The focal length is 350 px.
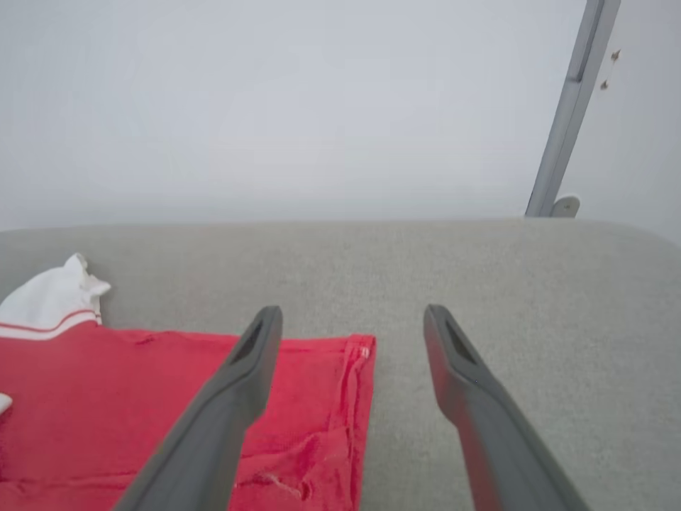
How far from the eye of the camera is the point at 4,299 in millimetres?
392

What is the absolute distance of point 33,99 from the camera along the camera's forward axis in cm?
50.6

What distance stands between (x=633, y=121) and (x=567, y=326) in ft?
1.40

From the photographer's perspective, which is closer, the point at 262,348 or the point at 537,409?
the point at 262,348

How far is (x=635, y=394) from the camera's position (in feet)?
0.81

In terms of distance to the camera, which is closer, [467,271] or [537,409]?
[537,409]

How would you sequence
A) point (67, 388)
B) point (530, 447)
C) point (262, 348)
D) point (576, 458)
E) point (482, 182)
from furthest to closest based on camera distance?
point (482, 182) → point (67, 388) → point (576, 458) → point (262, 348) → point (530, 447)

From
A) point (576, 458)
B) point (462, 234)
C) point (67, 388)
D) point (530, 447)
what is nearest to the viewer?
point (530, 447)

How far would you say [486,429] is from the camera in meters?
0.07

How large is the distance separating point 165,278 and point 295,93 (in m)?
0.29

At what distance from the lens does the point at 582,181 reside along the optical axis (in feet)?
1.91

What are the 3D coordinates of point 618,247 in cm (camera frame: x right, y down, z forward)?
(30.1, -0.9, 37.1)

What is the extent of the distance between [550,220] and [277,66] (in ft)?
1.30

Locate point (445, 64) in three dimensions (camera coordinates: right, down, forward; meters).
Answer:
(0.134, -0.244, 0.444)

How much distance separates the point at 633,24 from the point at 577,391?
1.602ft

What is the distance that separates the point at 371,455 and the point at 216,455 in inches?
7.88

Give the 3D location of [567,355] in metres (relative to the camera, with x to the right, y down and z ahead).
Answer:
(0.180, 0.079, 0.274)

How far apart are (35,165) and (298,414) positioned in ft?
2.10

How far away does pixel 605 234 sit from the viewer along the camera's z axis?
1.281 ft

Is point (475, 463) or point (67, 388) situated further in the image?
point (67, 388)

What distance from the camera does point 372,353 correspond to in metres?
0.28

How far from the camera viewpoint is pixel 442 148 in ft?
1.70

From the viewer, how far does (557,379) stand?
260 mm
